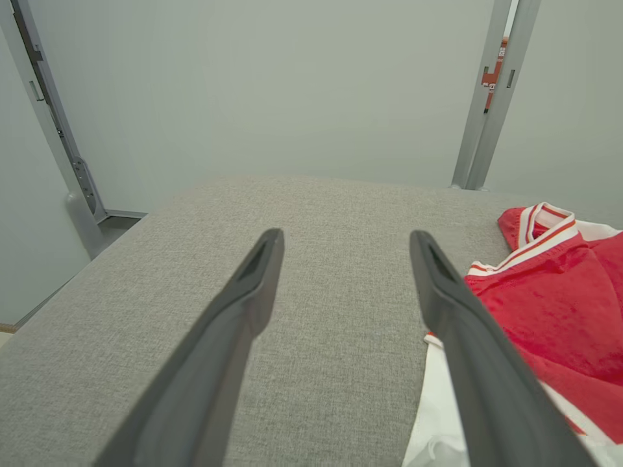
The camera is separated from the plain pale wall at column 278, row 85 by 0.673 metres.
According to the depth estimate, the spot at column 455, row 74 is 0.602 metres from the camera.
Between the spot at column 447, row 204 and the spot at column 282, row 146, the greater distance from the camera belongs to the spot at column 282, row 146.
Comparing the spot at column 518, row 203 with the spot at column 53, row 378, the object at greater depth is the spot at column 518, row 203.
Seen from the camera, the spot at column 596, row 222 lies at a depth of 0.349 metres.
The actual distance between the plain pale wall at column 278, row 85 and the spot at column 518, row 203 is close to 0.522 metres.
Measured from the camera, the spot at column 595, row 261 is 0.210 metres away.
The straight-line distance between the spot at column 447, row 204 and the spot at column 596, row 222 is 0.178 metres.
